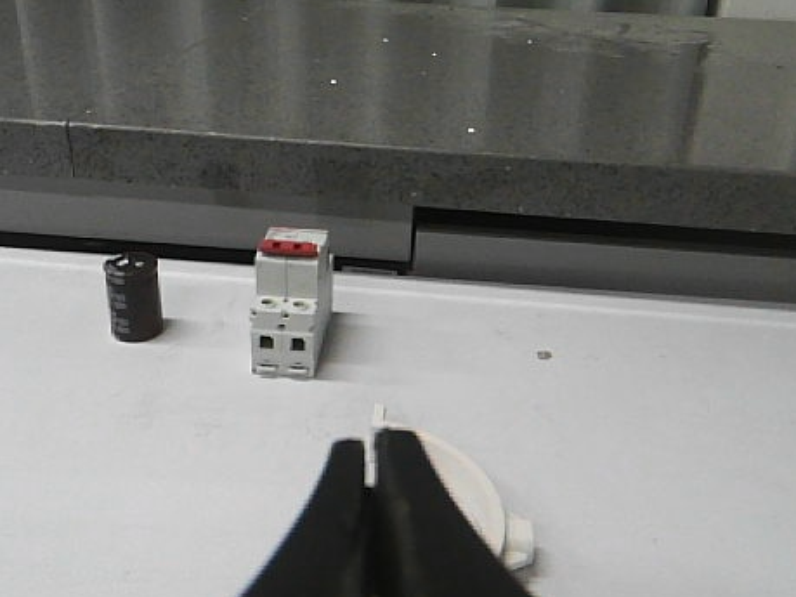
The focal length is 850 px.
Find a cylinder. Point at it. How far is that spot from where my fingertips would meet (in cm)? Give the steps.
Where the fingertips would meet: at (390, 502), depth: about 11.7 cm
Cylinder: at (129, 271), depth: about 49.3 cm
Forward = object depth - fingertip depth = 49.3 - 11.7 = 37.6 cm
Right of the fingertips: about -14.1 cm
Down from the fingertips: about -3.0 cm
Straight-line distance = sqrt(forward^2 + right^2 + down^2) = sqrt(37.6^2 + (-14.1)^2 + (-3.0)^2) = 40.3 cm
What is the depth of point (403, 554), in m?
0.084
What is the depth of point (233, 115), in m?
0.606
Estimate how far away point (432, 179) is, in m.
0.562
